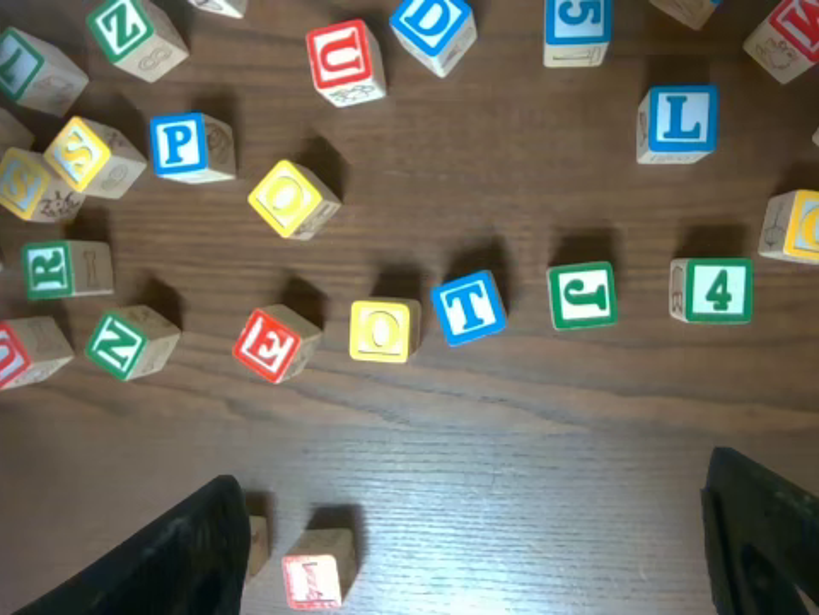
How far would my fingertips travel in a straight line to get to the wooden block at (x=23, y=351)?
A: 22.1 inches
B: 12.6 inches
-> B
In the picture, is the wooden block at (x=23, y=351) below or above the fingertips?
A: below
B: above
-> B
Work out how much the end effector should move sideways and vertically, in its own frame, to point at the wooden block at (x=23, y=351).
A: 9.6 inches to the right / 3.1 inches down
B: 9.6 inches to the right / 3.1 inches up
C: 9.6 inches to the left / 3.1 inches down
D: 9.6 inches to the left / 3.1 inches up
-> C
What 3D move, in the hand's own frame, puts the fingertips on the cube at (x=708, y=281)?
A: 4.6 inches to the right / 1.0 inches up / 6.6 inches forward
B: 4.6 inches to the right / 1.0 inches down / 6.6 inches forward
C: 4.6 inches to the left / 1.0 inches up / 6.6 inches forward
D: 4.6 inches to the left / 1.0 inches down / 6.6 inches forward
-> B
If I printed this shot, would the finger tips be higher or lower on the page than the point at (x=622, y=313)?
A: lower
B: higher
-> A
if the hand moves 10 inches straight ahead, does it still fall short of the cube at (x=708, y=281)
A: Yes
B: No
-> B
